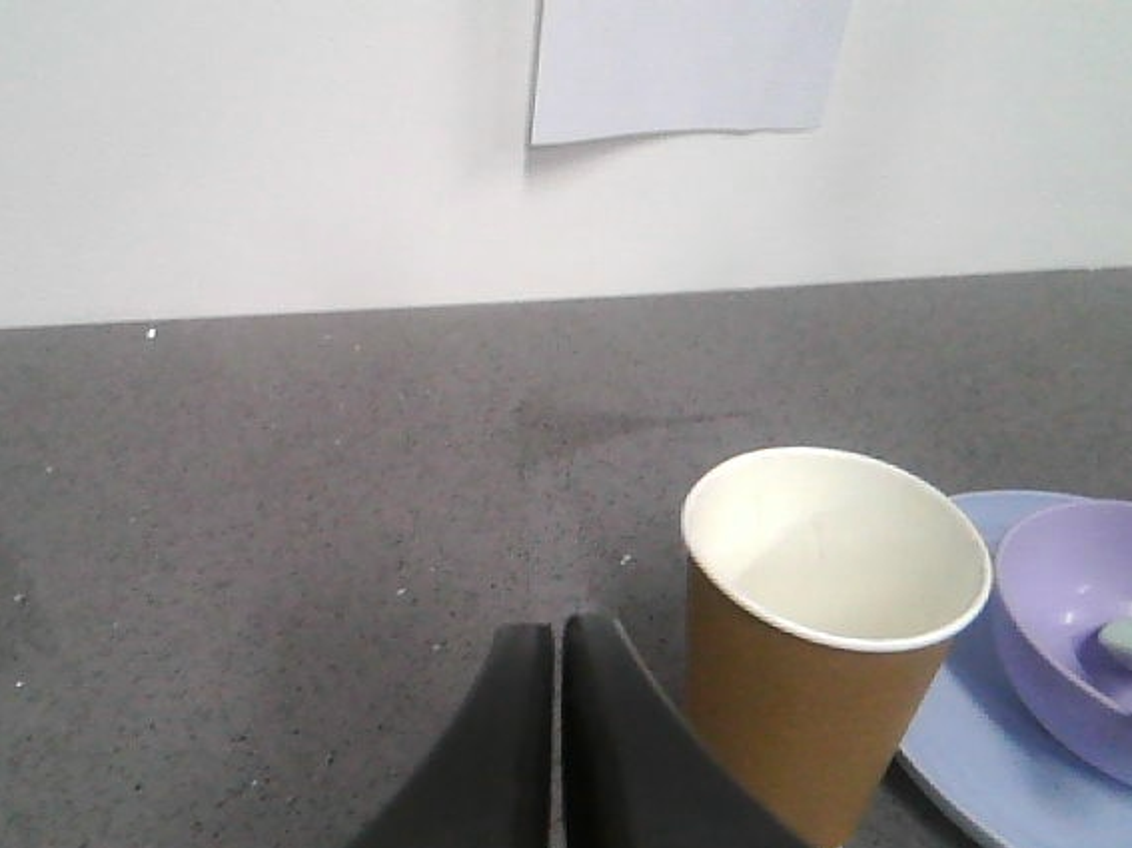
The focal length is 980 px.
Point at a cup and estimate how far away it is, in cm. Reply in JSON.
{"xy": [837, 573], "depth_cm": 34.0}
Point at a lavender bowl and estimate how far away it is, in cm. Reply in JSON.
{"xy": [1081, 567], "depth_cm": 41.8}
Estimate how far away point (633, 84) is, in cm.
60.7
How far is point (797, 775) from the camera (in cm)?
30.8
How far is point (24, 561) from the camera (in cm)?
45.1
